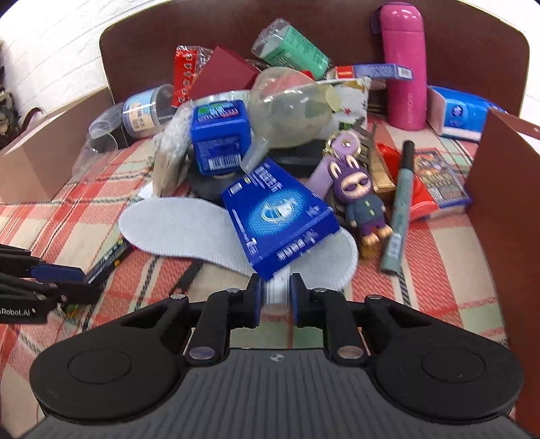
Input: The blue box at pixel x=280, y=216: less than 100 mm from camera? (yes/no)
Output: No
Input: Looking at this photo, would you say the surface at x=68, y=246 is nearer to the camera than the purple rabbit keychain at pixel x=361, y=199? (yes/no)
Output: No
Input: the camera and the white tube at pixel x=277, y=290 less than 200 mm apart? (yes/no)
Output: Yes
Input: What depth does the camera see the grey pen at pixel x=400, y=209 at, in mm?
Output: 191
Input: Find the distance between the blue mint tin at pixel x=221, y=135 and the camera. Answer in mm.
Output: 211
